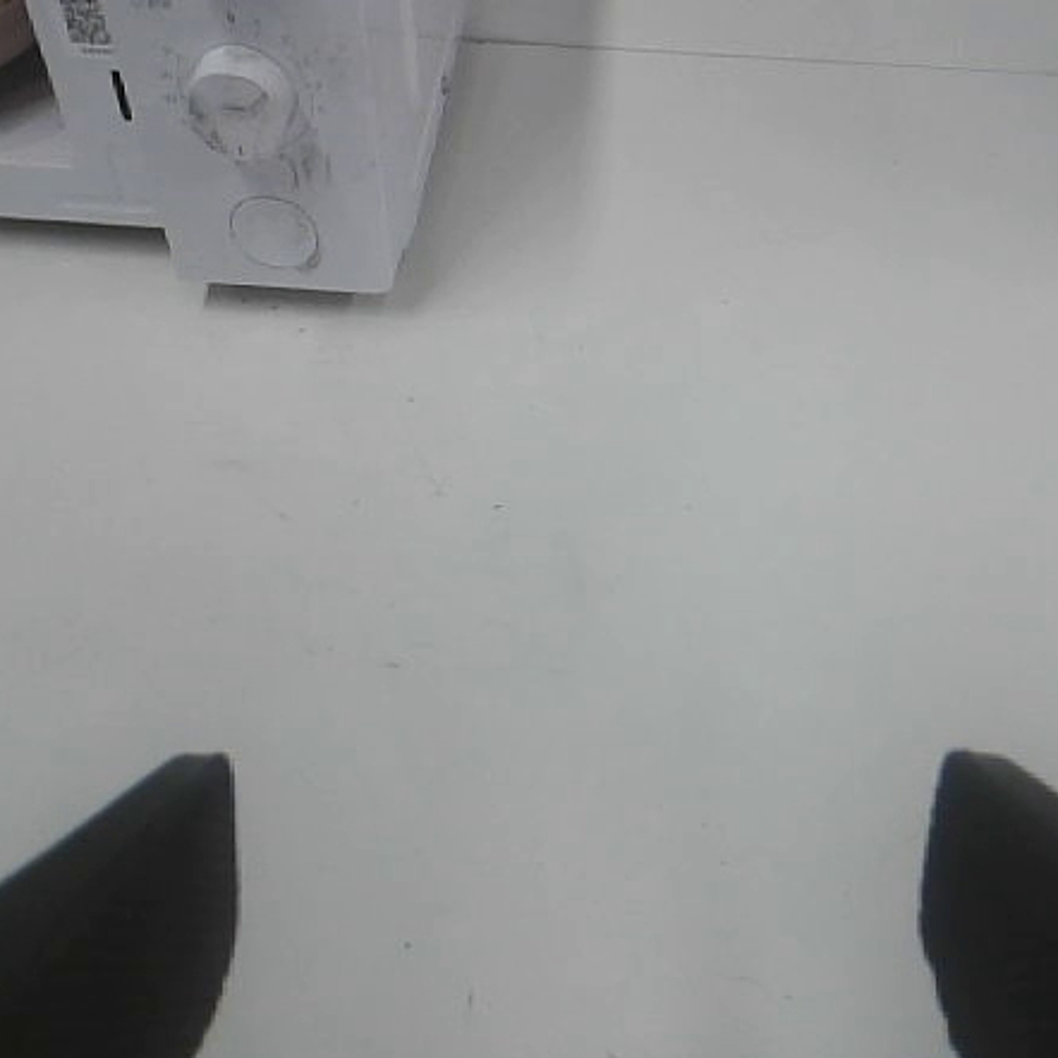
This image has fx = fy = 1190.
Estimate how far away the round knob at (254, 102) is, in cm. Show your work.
Actual size: about 3.7 cm
Edge pixels: (190, 102), (295, 102)
Size in the image = 295 - 190 = 105 px
Distance = focal length * actual size / size in the image = 1190 * 3.7 / 105 = 41.9 cm
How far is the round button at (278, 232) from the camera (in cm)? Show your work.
Actual size: about 3.4 cm
Edge pixels: (233, 232), (314, 232)
Size in the image = 314 - 233 = 81 px
Distance = focal length * actual size / size in the image = 1190 * 3.4 / 81 = 50.0 cm
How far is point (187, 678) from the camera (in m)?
0.411
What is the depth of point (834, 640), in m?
0.433
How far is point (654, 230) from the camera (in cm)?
58.1
